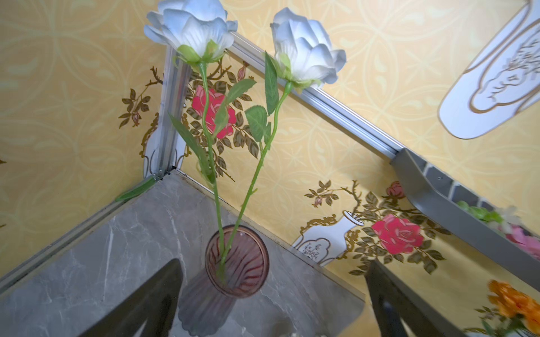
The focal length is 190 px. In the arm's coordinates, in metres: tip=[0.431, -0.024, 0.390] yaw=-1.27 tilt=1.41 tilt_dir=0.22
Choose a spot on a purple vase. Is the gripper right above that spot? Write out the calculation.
Purple vase: at (201, 309)
Going straight down, the gripper lands: below the image
Gap right in the image: about 0.020 m
Gap up in the image: about 0.069 m
Image right, in the arm's axes = (cos(yaw), sin(yaw)) = (cos(-1.27), sin(-1.27)) = (0.296, -0.955)
Image up, in the arm's axes = (-sin(yaw), cos(yaw)) = (0.955, 0.296)
Move = gap right * image right + gap up * image up = 0.020 * (0.296, -0.955) + 0.069 * (0.955, 0.296) = (0.072, 0.001) m
Goal = tip + move = (0.431, -0.024) + (0.072, 0.001) = (0.503, -0.023) m
Distance to move = sqrt(0.072^2 + 0.001^2) = 0.072 m
Lined up (within 0.02 m)? 0.072 >= 0.02, so no
